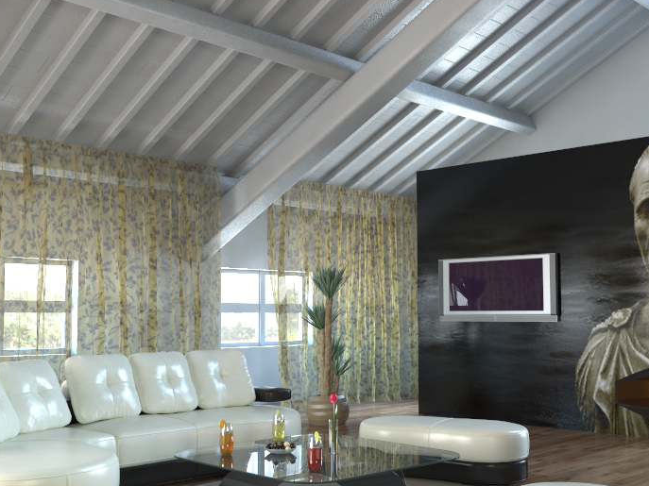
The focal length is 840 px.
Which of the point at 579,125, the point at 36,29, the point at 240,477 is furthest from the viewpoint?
the point at 579,125

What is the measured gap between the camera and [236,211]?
8.66 meters

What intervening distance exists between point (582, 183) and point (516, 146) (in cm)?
252

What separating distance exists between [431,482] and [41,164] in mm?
8729

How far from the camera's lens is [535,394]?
791cm

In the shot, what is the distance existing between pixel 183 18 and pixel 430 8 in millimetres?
2095

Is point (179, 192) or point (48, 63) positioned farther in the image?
point (179, 192)

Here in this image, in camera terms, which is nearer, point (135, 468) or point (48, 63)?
point (135, 468)

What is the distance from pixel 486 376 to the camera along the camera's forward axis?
327 inches

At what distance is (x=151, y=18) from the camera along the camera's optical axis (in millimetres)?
6149

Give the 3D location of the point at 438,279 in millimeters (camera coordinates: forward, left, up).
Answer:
(8716, -1190, -384)

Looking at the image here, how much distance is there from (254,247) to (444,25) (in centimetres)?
401

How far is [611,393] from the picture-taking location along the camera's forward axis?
7.40 meters

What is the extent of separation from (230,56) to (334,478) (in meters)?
4.37

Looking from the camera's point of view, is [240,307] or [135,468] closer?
[135,468]

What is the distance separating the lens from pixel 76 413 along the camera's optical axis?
513 centimetres

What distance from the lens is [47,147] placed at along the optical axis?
39.1 feet

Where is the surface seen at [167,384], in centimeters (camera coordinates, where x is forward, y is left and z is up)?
(567, 106, -96)

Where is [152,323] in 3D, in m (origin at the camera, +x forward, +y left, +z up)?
(15.92, 3.28, -1.53)

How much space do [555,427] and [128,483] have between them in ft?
14.4

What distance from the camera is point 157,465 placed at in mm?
5016

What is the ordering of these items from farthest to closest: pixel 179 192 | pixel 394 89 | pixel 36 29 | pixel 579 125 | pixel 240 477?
pixel 179 192
pixel 579 125
pixel 394 89
pixel 36 29
pixel 240 477

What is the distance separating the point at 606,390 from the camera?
744cm
